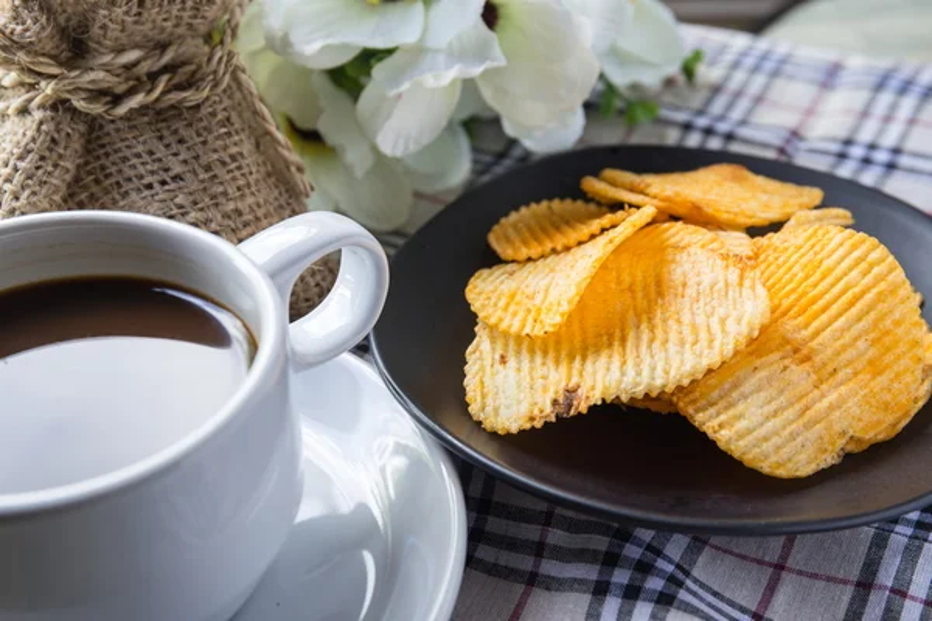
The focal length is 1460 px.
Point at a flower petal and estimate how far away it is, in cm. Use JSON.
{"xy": [441, 61], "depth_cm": 36.2}
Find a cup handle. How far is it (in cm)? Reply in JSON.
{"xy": [347, 291], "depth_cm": 29.3}
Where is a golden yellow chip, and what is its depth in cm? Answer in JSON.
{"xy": [623, 331], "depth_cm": 31.8}
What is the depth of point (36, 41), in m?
0.301
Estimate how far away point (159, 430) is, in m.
0.254
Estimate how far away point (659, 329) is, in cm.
31.5
